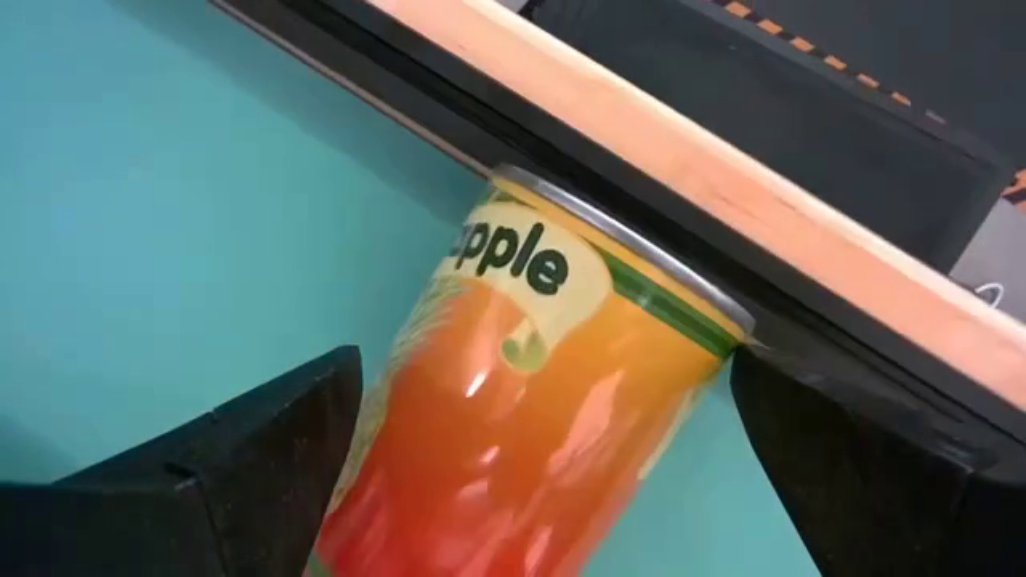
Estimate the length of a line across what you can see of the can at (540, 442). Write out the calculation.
Physical size ≈ 5.5 cm
Endpoints: (391, 353), (629, 496)
Size in pixels = √((629 - 391)² + (496 - 353)²) = 278 px
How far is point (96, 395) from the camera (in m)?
0.176
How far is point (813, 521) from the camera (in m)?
0.084
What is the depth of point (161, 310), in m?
0.172
